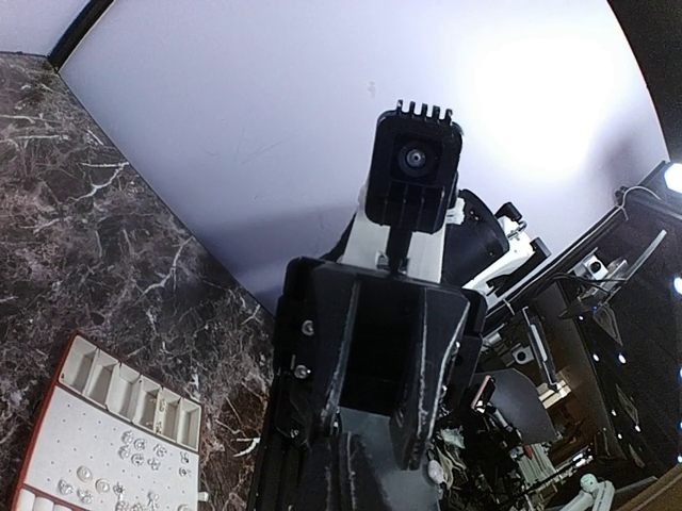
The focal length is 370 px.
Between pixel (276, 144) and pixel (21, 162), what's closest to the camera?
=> pixel (21, 162)
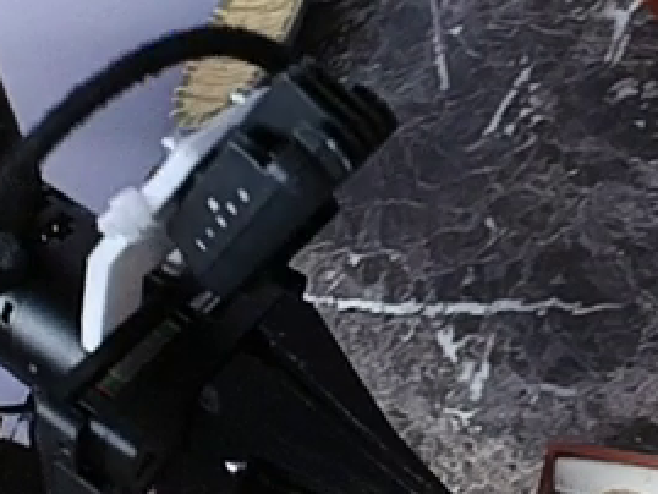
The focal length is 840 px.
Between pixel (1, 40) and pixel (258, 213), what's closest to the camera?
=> pixel (258, 213)
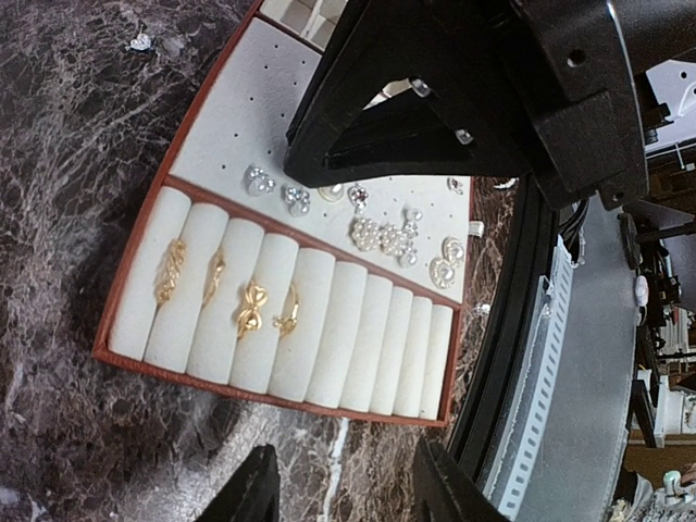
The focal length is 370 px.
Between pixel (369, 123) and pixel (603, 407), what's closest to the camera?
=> pixel (369, 123)
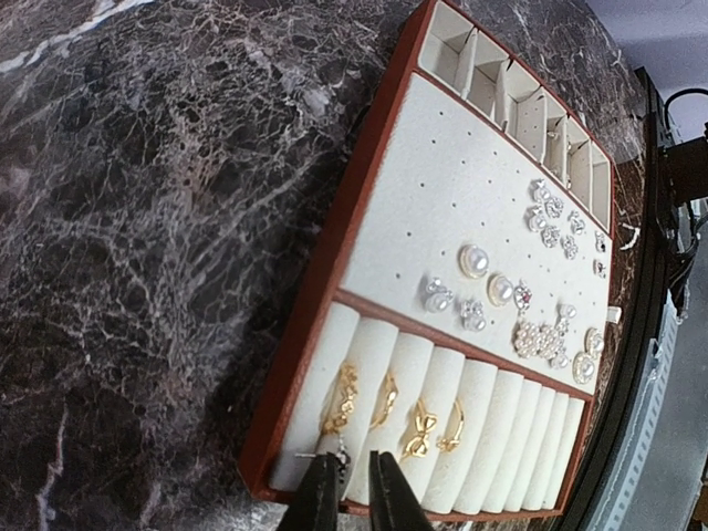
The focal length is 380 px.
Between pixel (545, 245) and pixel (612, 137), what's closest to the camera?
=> pixel (545, 245)
